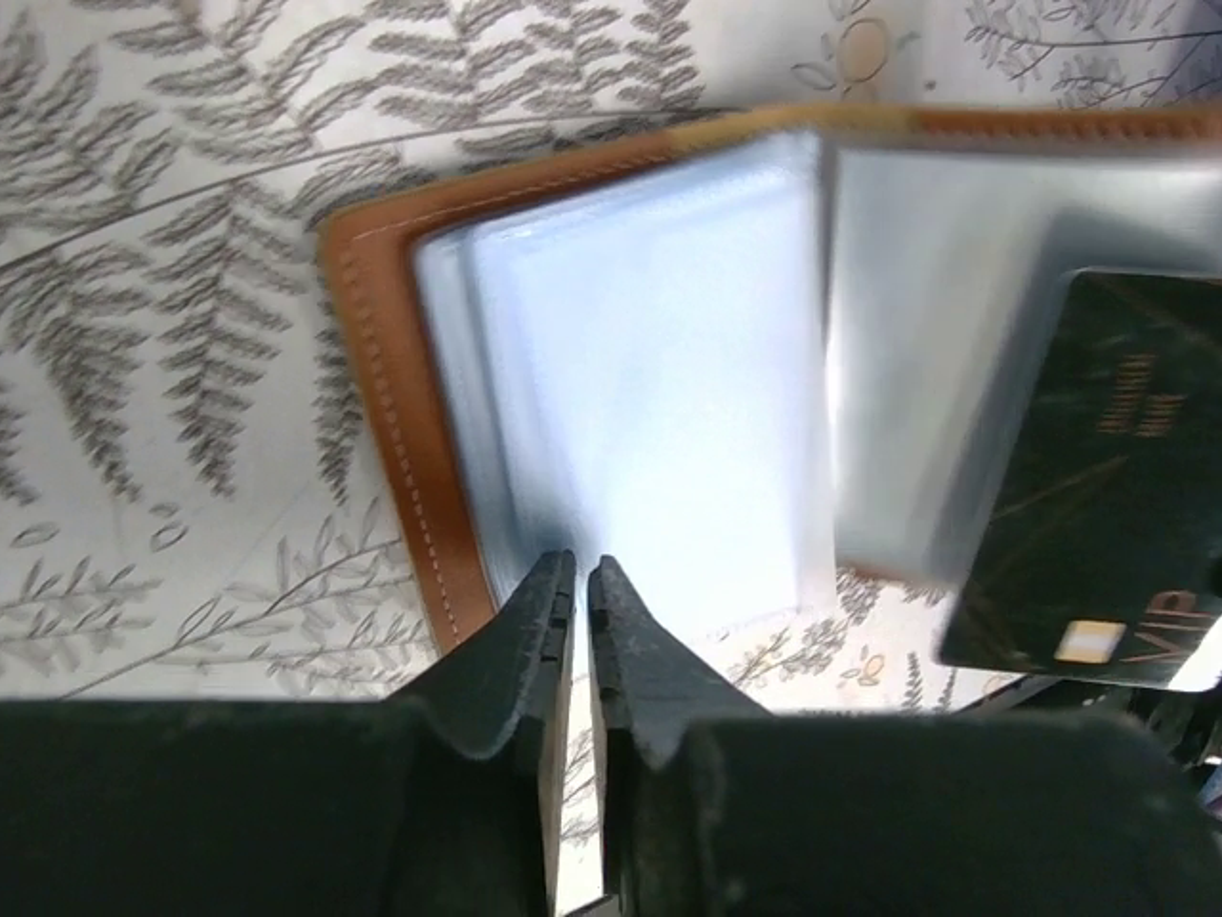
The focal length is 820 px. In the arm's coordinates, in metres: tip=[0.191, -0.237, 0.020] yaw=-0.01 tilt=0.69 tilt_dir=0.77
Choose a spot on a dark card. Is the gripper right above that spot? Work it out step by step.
Dark card: at (1217, 377)
Going straight down, the gripper lands at: (544, 542)
Offset right in the picture: about 0.088 m
Offset up in the picture: about 0.038 m
Picture right, in the arm's axes = (cos(yaw), sin(yaw)) = (cos(-0.01), sin(-0.01)) = (1.000, -0.010)
Picture up, in the arm's axes = (-sin(yaw), cos(yaw)) = (0.010, 1.000)
Move = offset right * picture right + offset up * picture up = 0.088 * (1.000, -0.010) + 0.038 * (0.010, 1.000) = (0.088, 0.037) m
New position = tip + move = (0.191, -0.237) + (0.088, 0.037) = (0.279, -0.200) m
Distance to move = sqrt(0.088^2 + 0.037^2) = 0.095 m
Lined up (within 0.02 m)? 0.095 >= 0.02, so no
